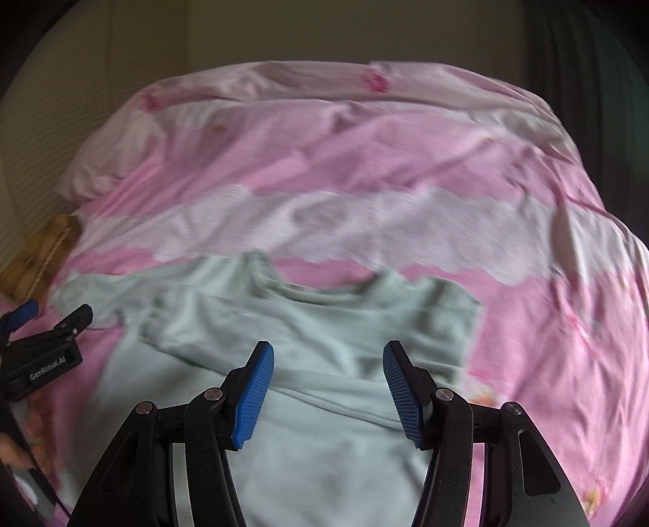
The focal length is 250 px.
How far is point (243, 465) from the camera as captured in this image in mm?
131

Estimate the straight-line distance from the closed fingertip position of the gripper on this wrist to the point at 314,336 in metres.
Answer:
0.074

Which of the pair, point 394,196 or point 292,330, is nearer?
point 292,330

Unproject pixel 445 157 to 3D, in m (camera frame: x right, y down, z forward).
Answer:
(0.206, -0.214, 0.368)

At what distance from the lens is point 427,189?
12.20 inches

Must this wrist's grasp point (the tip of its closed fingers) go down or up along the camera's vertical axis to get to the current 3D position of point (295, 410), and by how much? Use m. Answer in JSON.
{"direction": "down", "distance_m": 0.058}

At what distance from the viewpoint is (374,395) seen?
0.167 m

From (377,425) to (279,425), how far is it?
6.9cm

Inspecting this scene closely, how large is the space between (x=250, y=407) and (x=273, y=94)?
2.022 feet

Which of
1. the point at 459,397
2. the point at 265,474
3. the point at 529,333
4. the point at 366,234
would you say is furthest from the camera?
the point at 366,234

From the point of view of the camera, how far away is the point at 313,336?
202 millimetres

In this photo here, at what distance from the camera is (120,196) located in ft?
1.364

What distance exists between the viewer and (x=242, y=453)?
0.136 meters

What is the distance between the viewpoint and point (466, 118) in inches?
16.37

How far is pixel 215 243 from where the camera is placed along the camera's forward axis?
314 mm

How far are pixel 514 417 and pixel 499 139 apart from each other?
573 millimetres

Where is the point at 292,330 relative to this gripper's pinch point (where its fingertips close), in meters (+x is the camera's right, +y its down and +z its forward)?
(-0.031, 0.006, 0.076)

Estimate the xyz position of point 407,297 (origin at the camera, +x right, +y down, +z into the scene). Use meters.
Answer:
(0.072, 0.017, 0.220)

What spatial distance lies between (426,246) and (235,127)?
1.400 ft

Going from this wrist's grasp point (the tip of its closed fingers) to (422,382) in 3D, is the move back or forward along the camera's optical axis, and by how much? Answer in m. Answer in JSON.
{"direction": "back", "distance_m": 0.047}

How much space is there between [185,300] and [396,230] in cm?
25.1

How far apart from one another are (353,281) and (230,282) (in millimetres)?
132

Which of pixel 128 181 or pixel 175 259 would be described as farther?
pixel 128 181

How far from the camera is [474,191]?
0.965 ft

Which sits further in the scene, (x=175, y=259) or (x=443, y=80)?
(x=443, y=80)

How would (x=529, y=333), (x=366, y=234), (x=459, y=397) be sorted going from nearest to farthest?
(x=459, y=397) → (x=529, y=333) → (x=366, y=234)

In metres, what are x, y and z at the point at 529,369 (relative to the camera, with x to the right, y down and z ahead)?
(0.188, 0.084, 0.165)
